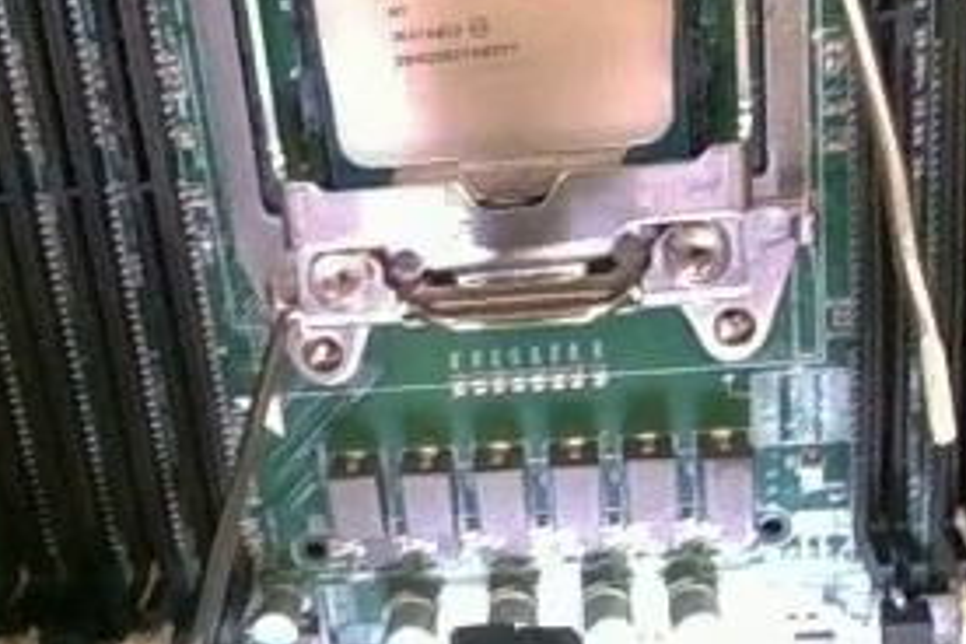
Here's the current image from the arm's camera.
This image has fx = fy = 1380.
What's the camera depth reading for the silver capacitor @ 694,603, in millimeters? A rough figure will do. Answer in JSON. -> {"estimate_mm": 195}
